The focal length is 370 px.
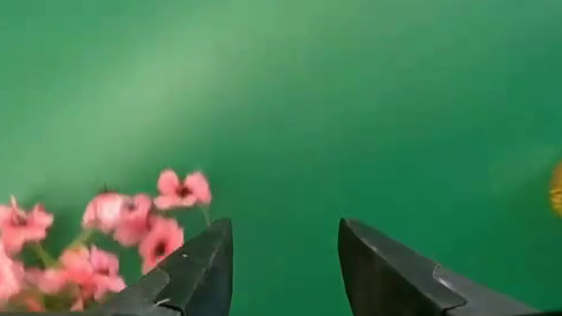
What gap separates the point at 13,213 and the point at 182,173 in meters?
0.107

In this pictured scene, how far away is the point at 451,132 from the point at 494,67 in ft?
0.207

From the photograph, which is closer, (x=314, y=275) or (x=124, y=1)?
(x=124, y=1)

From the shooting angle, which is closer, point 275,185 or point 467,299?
point 467,299

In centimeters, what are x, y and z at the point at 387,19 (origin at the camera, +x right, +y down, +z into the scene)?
(7.8, -10.3, 28.6)

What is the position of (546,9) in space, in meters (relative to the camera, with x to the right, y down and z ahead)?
(0.213, -0.120, 0.322)

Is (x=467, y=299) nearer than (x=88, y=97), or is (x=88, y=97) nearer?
(x=467, y=299)

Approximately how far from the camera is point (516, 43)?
1.038ft

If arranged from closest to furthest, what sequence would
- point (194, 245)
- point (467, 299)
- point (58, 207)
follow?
point (467, 299), point (194, 245), point (58, 207)

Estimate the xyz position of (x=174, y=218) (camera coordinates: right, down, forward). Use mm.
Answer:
(-70, 40, 239)

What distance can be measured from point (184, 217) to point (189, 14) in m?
0.135

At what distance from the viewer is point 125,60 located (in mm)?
236

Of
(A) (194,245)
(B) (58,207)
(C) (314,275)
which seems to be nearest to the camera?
(A) (194,245)

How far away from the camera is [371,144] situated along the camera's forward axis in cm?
28.6

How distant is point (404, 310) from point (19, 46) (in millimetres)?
256

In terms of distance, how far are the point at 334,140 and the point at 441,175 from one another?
96 mm

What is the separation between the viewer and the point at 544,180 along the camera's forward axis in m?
0.331

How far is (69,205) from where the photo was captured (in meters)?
0.229

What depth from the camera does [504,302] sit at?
6.3 cm

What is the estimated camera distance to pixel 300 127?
0.887 feet

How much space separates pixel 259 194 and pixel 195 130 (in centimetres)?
6.2

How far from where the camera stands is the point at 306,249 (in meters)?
0.276

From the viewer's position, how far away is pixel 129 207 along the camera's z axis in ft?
0.774
